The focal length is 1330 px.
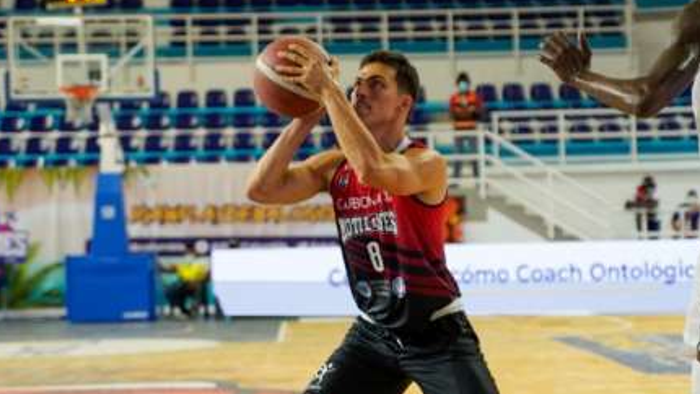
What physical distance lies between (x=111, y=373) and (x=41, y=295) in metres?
8.74

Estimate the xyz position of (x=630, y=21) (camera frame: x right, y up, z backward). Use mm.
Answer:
(5241, 3266, -24684)

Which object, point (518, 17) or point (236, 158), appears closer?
point (236, 158)

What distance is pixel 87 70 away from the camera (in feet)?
66.2

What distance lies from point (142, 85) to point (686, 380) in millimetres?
12513

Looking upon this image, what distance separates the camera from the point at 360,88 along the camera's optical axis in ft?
14.0

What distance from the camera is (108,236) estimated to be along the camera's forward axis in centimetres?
1850

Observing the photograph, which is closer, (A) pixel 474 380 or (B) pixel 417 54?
(A) pixel 474 380

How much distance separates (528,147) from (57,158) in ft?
25.9

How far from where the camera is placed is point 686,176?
21.1 m

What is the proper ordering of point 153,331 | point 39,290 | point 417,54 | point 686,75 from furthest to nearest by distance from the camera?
1. point 417,54
2. point 39,290
3. point 153,331
4. point 686,75

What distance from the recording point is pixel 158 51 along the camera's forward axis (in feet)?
84.6

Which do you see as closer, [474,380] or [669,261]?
[474,380]

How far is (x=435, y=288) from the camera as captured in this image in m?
4.10

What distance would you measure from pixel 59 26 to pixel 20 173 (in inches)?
152

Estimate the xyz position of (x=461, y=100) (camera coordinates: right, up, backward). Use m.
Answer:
(1.82, 1.58, -21.64)

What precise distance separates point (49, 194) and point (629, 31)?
11.1m

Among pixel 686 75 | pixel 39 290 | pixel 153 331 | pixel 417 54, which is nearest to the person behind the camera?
pixel 686 75

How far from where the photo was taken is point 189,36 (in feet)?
80.0

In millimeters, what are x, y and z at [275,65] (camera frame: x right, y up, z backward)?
(-234, 415, -4216)

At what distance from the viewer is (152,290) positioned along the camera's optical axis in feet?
60.7

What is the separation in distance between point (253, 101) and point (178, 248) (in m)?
5.80

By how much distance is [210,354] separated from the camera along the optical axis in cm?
1302
